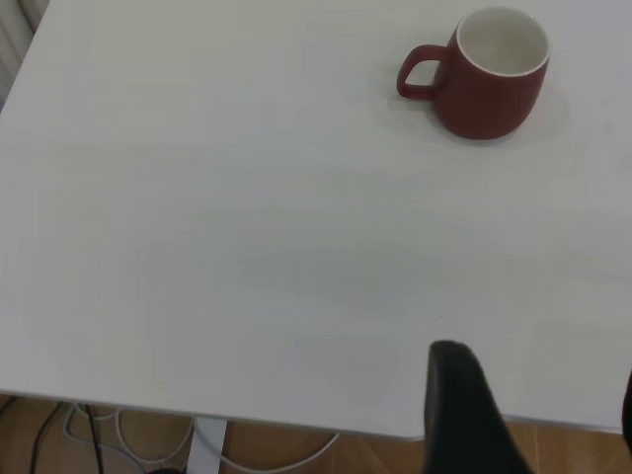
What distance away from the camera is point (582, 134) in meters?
0.571

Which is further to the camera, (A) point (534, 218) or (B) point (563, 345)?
(A) point (534, 218)

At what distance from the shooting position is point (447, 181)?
0.549 metres

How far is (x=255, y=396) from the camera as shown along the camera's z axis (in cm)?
46.7

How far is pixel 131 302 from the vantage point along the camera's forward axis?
1.629ft

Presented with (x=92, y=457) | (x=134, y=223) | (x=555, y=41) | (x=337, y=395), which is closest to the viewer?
(x=337, y=395)

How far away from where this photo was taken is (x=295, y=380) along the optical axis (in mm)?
473

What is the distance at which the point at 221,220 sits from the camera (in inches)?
20.81

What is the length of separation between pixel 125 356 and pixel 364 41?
0.379 meters

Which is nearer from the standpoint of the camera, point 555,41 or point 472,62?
point 472,62

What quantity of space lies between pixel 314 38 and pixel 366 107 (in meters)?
0.098

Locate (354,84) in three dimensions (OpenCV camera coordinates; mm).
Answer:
(30, -156, 592)

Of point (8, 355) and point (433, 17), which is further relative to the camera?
point (433, 17)

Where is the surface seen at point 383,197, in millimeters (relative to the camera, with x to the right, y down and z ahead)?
(54, -42, 541)

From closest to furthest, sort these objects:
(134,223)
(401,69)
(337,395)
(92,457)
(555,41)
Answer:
1. (337,395)
2. (134,223)
3. (401,69)
4. (555,41)
5. (92,457)

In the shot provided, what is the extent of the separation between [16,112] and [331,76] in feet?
0.982

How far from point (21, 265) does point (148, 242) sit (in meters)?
0.104

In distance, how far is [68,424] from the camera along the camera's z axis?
1332 mm

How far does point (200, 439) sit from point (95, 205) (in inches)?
35.08

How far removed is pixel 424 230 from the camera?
0.528 meters

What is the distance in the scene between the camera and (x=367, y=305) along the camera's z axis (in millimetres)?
498

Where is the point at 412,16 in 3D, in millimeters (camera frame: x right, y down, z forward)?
(92, -236, 629)

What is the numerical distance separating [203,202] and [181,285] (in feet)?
0.260
